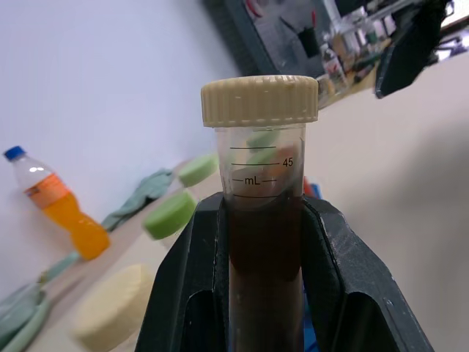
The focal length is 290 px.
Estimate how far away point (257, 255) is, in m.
0.084
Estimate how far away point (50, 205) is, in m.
0.529
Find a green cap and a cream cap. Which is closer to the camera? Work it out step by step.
Green cap: pixel (174, 212), depth ≈ 16.9 cm
Cream cap: pixel (256, 100), depth ≈ 7.0 cm
Depths: 7.0 < 16.9
Answer: cream cap
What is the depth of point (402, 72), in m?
0.175
